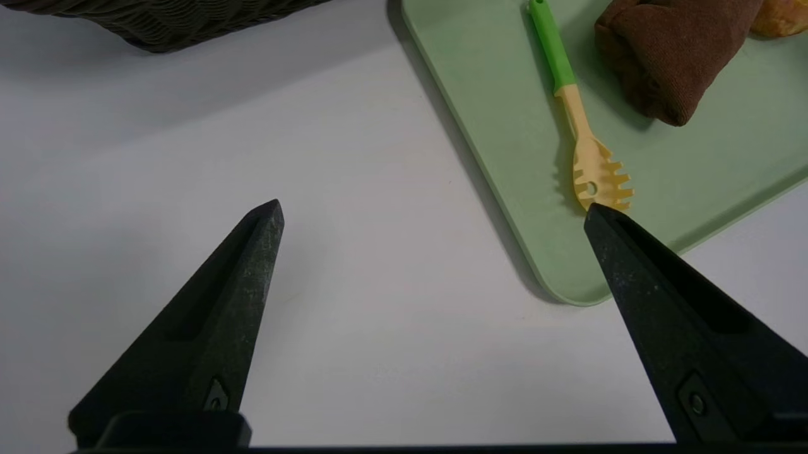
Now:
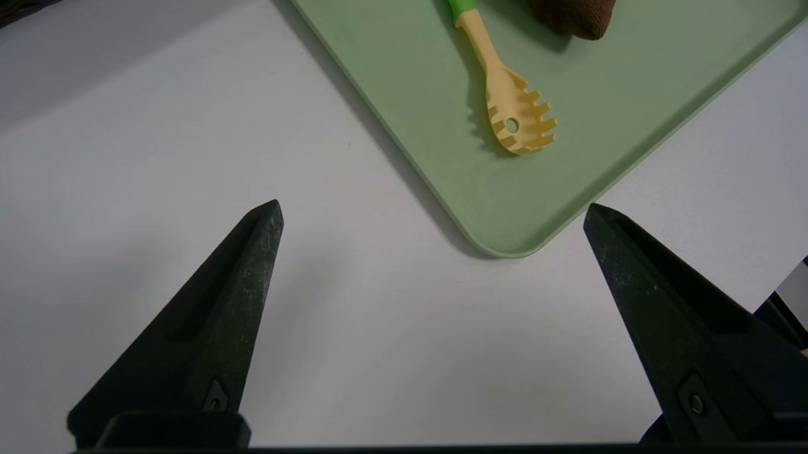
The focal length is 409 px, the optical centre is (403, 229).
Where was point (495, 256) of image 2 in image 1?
[561, 301]
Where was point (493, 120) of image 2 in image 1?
[577, 181]
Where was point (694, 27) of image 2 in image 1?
[772, 127]
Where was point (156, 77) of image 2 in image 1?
[302, 99]
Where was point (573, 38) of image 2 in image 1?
[657, 121]
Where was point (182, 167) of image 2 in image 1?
[308, 176]
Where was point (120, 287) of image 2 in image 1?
hidden
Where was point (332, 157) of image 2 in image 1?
[432, 189]
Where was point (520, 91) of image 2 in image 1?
[603, 159]
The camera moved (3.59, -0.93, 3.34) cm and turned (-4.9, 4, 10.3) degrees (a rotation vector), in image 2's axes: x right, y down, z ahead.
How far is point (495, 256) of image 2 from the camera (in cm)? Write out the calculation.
Match in image 1: (561, 301)
Lens distortion: small
Corrected for the turn = (561, 301) rotated by (4.9, -4, -10.3) degrees = (535, 238)
Disparity in x = 535 - 495 = 40 px
Pixels from centre = 535 - 403 = 132 px
Depth = (focal length × move right - pixels from centre × move ahead) / disparity = (409 × 3.59 - 132 × 3.34) / 40 = (1468.31 - 440.88) / 40 = 1027.43 / 40 = 25.7 cm
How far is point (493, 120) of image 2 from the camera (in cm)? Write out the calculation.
Match in image 1: (577, 181)
Lens distortion: small
Corrected for the turn = (577, 181) rotated by (4.9, -4, -10.3) degrees = (533, 119)
Disparity in x = 533 - 493 = 40 px
Pixels from centre = 533 - 403 = 130 px
Depth = (focal length × move right - pixels from centre × move ahead) / disparity = (409 × 3.59 - 130 × 3.34) / 40 = (1468.31 - 434.2) / 40 = 1034.11 / 40 = 25.9 cm
